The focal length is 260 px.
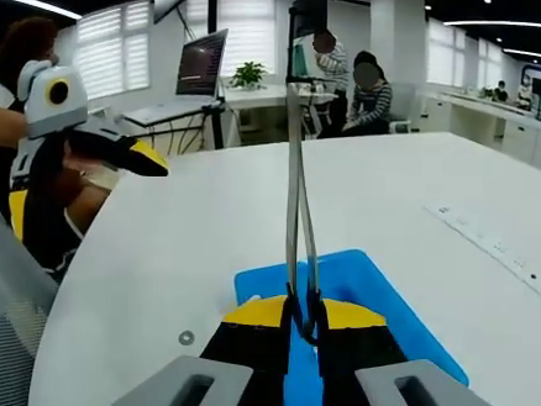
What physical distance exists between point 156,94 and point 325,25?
132.78 inches

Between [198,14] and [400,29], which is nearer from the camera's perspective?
[400,29]

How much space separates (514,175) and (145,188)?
0.928 m

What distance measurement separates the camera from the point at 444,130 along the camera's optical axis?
2.476 meters

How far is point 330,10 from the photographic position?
3.594m

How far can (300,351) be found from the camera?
0.196 metres

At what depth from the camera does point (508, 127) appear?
5.277 ft

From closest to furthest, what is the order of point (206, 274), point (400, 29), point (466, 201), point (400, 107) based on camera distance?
point (206, 274) → point (466, 201) → point (400, 107) → point (400, 29)

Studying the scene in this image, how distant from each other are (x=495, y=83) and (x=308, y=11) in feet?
20.429

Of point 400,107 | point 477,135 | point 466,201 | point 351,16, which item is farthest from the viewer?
point 351,16

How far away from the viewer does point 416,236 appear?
32.4 cm

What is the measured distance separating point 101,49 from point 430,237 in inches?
198.82

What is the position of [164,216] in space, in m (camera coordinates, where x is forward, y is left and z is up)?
(0.411, 0.177, -0.025)

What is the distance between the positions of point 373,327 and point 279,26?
4.714 metres

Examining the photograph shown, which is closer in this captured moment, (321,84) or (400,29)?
(321,84)

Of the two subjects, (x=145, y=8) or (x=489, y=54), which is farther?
(x=489, y=54)

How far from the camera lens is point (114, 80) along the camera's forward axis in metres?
3.539

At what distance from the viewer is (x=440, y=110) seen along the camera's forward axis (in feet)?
8.128

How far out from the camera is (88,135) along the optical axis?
0.718 feet

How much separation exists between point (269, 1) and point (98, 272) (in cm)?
473.7

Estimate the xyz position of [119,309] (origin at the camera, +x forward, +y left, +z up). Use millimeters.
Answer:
(237, 170, -119)

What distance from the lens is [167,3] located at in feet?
2.303

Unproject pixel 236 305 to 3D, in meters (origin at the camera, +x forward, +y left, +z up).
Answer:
(0.250, 0.037, -0.104)
